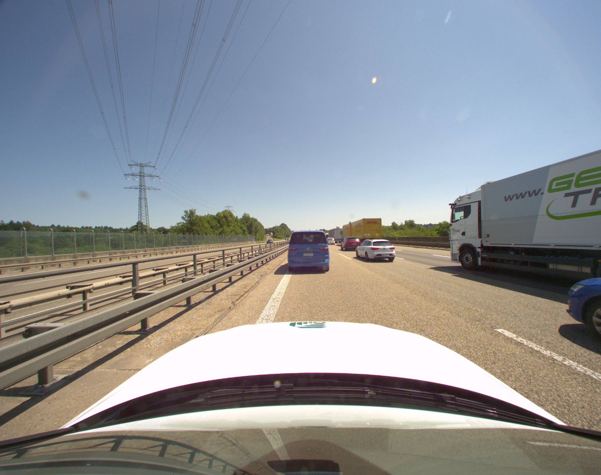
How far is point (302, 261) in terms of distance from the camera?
9692 mm

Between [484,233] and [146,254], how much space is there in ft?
123

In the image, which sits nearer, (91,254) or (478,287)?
(478,287)

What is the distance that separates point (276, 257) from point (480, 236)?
487 inches

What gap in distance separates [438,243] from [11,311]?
3083cm

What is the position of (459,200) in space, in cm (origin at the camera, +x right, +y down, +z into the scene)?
(736, -170, 1072)

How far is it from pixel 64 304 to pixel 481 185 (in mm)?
14835

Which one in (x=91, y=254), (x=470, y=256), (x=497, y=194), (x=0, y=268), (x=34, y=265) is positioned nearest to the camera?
(x=497, y=194)

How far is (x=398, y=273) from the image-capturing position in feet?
30.9

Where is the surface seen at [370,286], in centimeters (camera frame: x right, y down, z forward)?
(200, 152, 683)

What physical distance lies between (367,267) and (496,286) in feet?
18.0

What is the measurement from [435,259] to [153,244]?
126 feet

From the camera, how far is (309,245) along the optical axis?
971 centimetres

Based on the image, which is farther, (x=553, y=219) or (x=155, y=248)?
(x=155, y=248)

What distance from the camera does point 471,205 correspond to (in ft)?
33.1

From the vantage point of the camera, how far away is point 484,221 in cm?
913

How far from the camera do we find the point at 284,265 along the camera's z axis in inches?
501

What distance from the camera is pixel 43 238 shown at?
68.0ft

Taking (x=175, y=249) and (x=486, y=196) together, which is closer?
(x=486, y=196)

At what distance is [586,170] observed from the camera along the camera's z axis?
5922mm

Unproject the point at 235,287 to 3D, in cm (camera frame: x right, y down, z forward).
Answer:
(-207, 152, 673)

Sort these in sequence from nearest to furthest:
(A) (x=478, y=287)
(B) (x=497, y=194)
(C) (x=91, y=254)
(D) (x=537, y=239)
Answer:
1. (A) (x=478, y=287)
2. (D) (x=537, y=239)
3. (B) (x=497, y=194)
4. (C) (x=91, y=254)

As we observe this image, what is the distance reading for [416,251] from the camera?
23065mm
